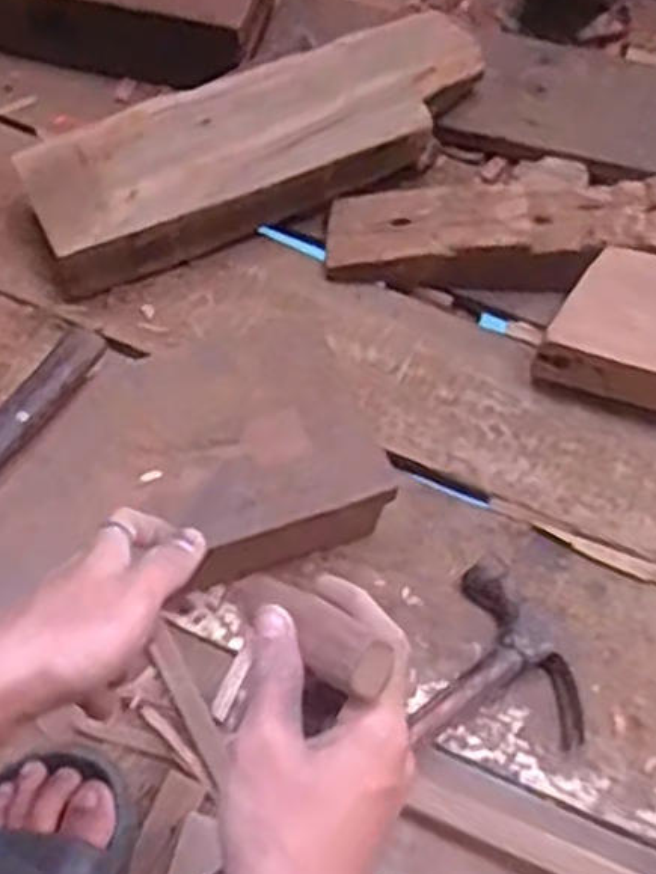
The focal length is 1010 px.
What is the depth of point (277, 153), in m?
0.765
